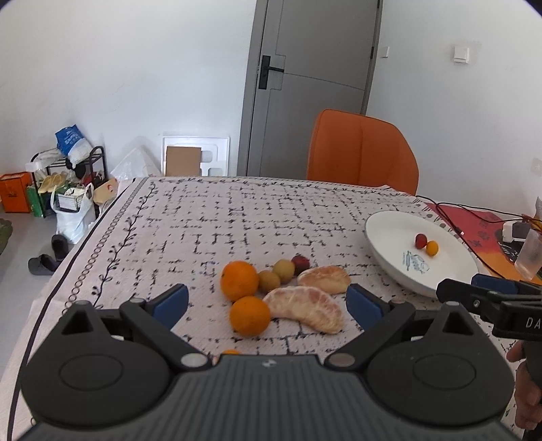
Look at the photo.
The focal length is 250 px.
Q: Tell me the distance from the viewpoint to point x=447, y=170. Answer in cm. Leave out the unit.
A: 96.3
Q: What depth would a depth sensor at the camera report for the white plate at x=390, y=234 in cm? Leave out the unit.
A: 38.7
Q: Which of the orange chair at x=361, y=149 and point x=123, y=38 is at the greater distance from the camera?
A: point x=123, y=38
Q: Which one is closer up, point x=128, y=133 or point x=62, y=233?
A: point x=62, y=233
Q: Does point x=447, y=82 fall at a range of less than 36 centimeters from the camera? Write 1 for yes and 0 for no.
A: 0
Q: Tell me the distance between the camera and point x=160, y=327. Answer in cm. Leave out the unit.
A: 7.3
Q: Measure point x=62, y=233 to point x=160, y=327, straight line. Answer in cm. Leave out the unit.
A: 178.3
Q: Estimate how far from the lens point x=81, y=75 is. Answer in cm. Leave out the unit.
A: 116.0
